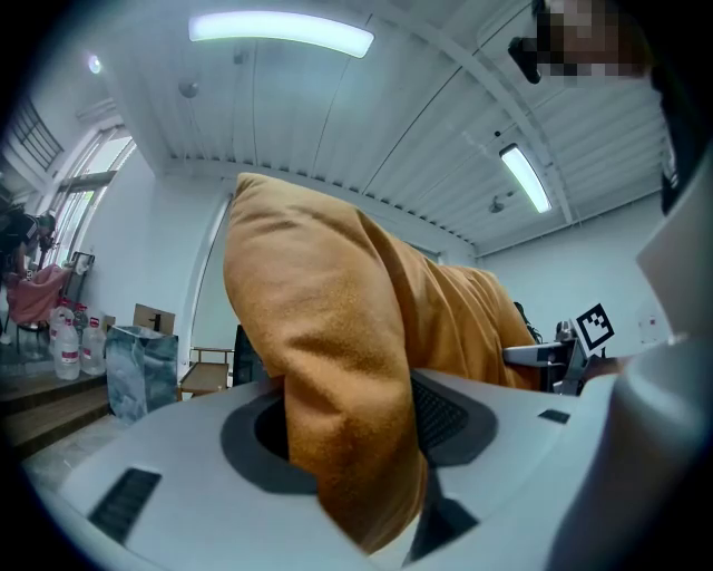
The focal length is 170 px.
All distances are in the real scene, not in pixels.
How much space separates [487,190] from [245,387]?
106.85 inches

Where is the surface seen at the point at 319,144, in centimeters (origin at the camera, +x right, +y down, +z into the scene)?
(-40.8, -152.7, 143.0)

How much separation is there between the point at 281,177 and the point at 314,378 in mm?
2388

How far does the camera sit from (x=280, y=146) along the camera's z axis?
1.423 metres

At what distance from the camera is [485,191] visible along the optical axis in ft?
5.573

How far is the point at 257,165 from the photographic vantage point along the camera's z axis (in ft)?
5.418

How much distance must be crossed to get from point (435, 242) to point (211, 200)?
3349mm

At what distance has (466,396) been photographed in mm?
66

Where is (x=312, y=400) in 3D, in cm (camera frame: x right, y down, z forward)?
(-2.1, 5.2, 6.9)

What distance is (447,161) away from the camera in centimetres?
144.8

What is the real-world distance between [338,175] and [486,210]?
2.187 meters

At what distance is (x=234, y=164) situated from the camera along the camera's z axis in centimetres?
153.9

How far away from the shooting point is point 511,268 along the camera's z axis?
2520 mm

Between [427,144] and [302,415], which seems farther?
[427,144]

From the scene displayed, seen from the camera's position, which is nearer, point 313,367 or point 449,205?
point 313,367

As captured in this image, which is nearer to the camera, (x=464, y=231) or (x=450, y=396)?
(x=450, y=396)

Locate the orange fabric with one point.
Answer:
(323,368)

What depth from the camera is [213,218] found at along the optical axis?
151.7 cm
